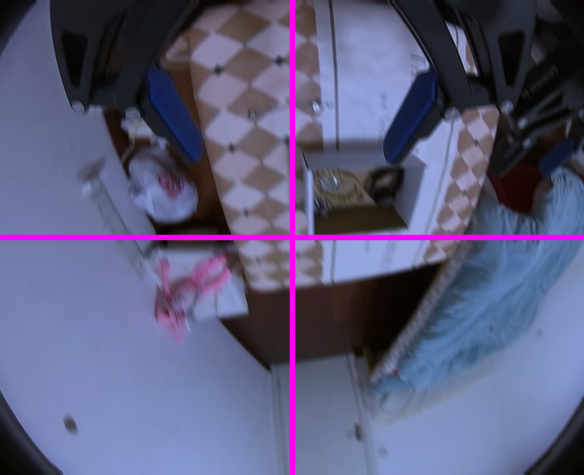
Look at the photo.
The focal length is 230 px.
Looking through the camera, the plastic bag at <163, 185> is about 60.6 cm away.
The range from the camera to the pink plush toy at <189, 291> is 81.1 cm.
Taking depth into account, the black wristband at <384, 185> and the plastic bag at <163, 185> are 61.2 cm apart.
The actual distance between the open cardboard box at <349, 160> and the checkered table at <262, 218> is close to 18.8 cm.
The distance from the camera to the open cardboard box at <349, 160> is 29.5 cm.
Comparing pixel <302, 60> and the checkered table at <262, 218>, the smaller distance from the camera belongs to pixel <302, 60>.
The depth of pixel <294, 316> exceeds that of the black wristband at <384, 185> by 111.4 cm.
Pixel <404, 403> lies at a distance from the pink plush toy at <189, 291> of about 216.6 cm.
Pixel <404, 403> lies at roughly 145.6 cm from the camera.
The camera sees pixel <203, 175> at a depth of 78.8 cm.
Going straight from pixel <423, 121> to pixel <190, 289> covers 92.9 cm.
